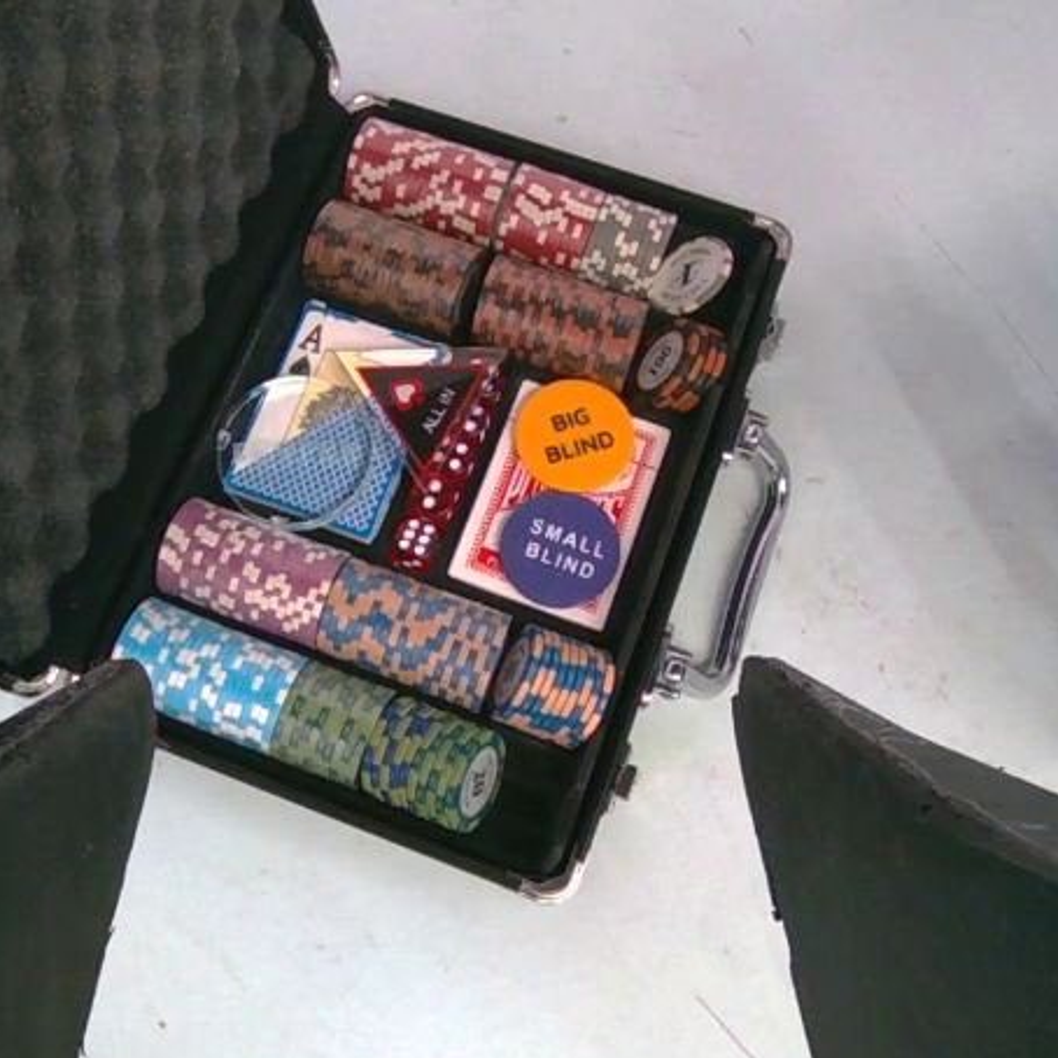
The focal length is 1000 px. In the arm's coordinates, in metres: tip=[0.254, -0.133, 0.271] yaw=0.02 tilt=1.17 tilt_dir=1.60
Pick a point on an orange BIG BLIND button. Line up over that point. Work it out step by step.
Orange BIG BLIND button: pixel (574, 420)
Spot straight below the gripper: (458, 786)
Gap right in the picture: about 0.048 m
Gap up in the picture: about 0.147 m
Picture right, in the arm's axes = (cos(yaw), sin(yaw)) = (cos(0.02), sin(0.02)) = (1.000, 0.020)
Picture up, in the arm's axes = (-sin(yaw), cos(yaw)) = (-0.020, 1.000)
Move = gap right * picture right + gap up * picture up = 0.048 * (1.000, 0.020) + 0.147 * (-0.020, 1.000) = (0.045, 0.148) m
New position = tip + move = (0.254, -0.133) + (0.045, 0.148) = (0.299, 0.015) m
Length of the move = sqrt(0.045^2 + 0.148^2) = 0.155 m
Lined up already (within 0.02 m)? 0.155 >= 0.02, so no
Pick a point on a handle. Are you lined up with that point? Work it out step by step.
Handle: pixel (683, 676)
Spot straight below the gripper: (458, 786)
Gap right in the picture: about 0.088 m
Gap up in the picture: about 0.043 m
Picture right, in the arm's axes = (cos(yaw), sin(yaw)) = (cos(0.02), sin(0.02)) = (1.000, 0.020)
Picture up, in the arm's axes = (-sin(yaw), cos(yaw)) = (-0.020, 1.000)
Move = gap right * picture right + gap up * picture up = 0.088 * (1.000, 0.020) + 0.043 * (-0.020, 1.000) = (0.087, 0.045) m
New position = tip + move = (0.254, -0.133) + (0.087, 0.045) = (0.341, -0.088) m
Length of the move = sqrt(0.087^2 + 0.045^2) = 0.098 m
Lined up (within 0.02 m)? 0.098 >= 0.02, so no
